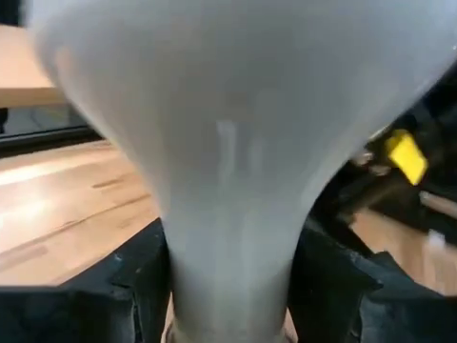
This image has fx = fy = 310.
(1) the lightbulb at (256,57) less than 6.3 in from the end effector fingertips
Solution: yes
